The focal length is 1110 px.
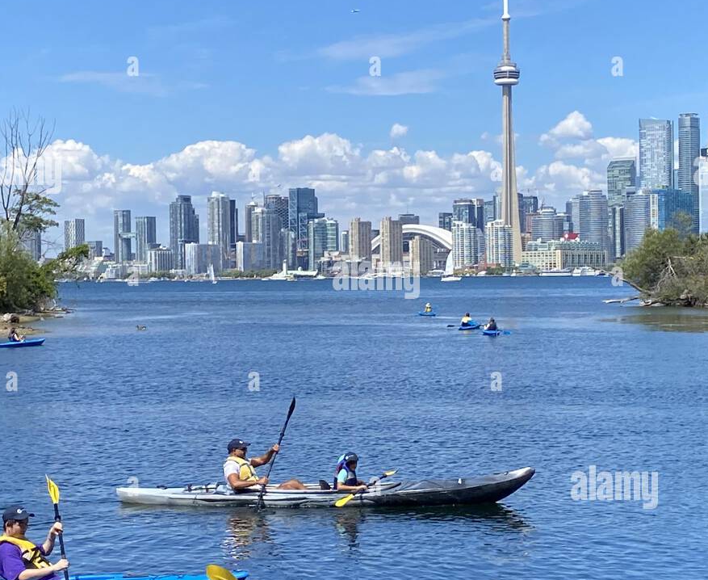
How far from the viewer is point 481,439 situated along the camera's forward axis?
36.7 metres

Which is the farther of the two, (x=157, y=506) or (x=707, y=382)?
(x=707, y=382)

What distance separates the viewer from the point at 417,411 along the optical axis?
1722 inches

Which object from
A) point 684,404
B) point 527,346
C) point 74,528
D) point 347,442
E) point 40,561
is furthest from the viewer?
point 527,346

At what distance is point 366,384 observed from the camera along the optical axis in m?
53.8

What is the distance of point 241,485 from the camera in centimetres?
2633

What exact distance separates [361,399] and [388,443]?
39.3 feet

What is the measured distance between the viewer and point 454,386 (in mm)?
52603

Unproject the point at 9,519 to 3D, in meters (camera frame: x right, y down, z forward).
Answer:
(-5.99, 3.99, 19.27)

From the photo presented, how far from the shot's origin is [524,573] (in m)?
21.0

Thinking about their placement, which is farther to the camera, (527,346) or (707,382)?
(527,346)

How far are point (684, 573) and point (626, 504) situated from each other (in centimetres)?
607

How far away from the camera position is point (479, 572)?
21102 mm

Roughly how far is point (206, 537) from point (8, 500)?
650cm

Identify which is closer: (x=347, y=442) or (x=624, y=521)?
(x=624, y=521)

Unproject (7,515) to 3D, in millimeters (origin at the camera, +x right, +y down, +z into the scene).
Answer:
(-6022, 3927, 19290)

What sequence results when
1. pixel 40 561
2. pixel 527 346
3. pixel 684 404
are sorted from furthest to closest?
pixel 527 346 → pixel 684 404 → pixel 40 561

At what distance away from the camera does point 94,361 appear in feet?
212

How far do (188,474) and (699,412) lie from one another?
21.1m

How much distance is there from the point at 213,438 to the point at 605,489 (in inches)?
581

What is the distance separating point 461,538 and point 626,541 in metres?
3.49

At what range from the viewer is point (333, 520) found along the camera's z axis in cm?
2541

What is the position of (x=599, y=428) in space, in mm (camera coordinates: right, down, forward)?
(8669, 4892, 38825)
